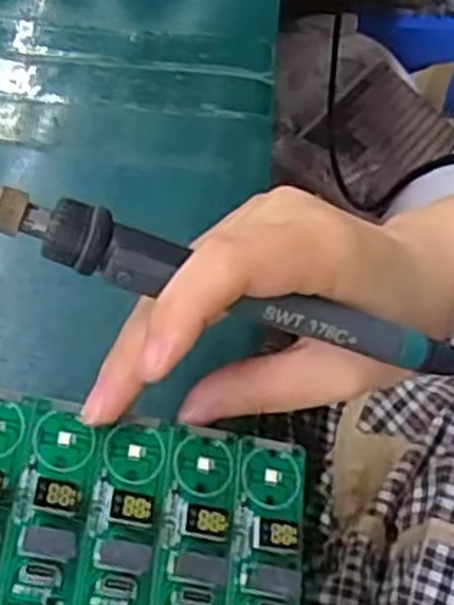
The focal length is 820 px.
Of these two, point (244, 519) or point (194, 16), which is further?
point (194, 16)

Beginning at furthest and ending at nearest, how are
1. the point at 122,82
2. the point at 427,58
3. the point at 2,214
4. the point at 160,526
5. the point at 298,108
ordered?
the point at 427,58, the point at 298,108, the point at 122,82, the point at 160,526, the point at 2,214

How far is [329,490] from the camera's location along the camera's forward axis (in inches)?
17.01

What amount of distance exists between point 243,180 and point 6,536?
0.631ft

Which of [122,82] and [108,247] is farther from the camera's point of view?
[122,82]

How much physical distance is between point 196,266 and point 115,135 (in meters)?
0.170

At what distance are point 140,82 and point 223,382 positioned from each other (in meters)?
0.182

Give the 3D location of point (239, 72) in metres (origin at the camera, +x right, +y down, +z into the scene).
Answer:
(0.006, -0.112, 0.390)

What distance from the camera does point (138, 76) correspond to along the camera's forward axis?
15.22 inches

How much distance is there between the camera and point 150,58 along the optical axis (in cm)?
39.1

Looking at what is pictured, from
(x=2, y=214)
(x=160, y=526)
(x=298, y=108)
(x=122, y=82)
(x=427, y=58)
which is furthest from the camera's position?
(x=427, y=58)

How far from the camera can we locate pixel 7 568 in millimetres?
233

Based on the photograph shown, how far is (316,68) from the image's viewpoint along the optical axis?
0.927 metres

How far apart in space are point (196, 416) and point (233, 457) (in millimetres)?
17

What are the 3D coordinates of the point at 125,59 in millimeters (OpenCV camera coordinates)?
(-50, -119, 390)

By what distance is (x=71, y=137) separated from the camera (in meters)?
0.368

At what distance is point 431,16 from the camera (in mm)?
1037

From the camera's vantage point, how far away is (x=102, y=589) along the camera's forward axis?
0.238 meters

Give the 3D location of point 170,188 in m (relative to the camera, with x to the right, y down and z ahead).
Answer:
(-0.025, -0.051, 0.361)

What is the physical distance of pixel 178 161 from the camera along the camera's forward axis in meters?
0.368

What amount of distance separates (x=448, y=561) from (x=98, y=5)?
0.304m

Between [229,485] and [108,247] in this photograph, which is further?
[229,485]

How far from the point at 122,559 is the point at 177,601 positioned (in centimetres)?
1.9
